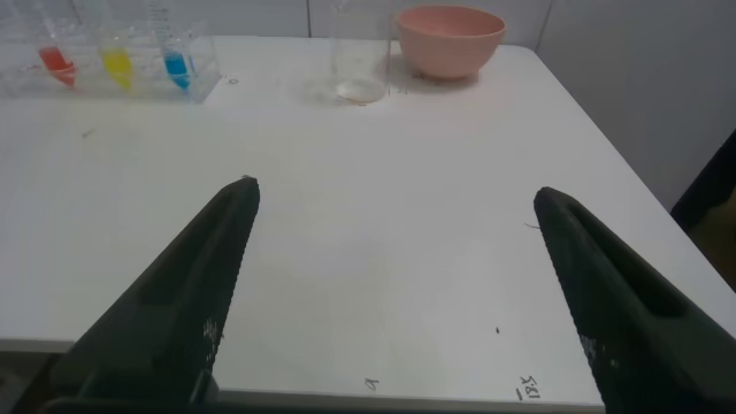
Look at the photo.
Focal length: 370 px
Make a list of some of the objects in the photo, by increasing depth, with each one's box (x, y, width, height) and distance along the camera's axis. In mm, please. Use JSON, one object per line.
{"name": "clear glass beaker", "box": [331, 0, 62, 103], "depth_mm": 414}
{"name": "clear plastic centrifuge tube", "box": [145, 0, 45, 91], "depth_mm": 445}
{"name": "pink bowl", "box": [397, 6, 109, 73], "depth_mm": 457}

